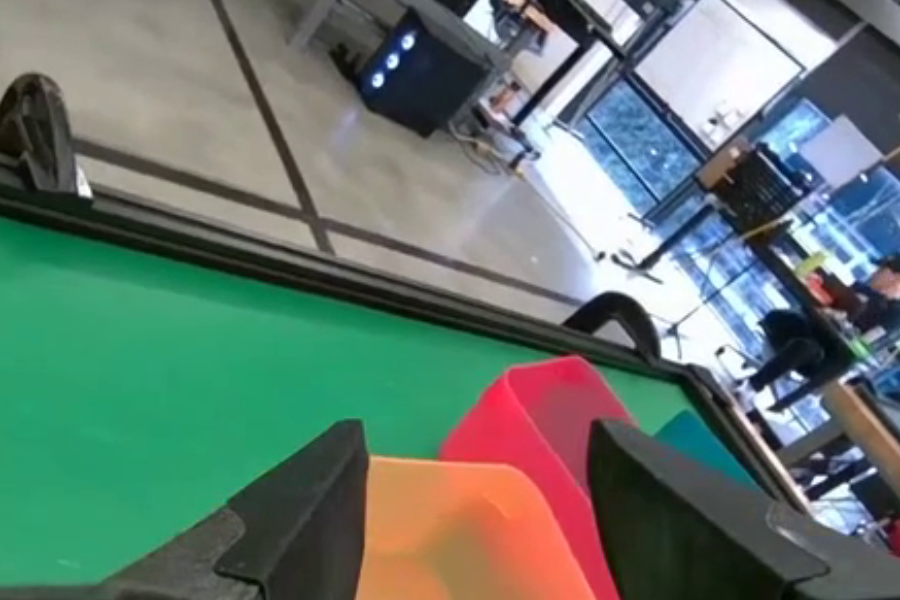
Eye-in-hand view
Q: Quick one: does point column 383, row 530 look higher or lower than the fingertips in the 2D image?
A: Lower.
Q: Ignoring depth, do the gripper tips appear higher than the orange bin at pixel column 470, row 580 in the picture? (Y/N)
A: Y.
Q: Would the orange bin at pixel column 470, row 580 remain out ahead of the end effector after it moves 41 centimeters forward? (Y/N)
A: N.
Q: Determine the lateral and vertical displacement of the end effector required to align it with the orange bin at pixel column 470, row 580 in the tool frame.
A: 1.7 centimeters to the right; 17.1 centimeters down.
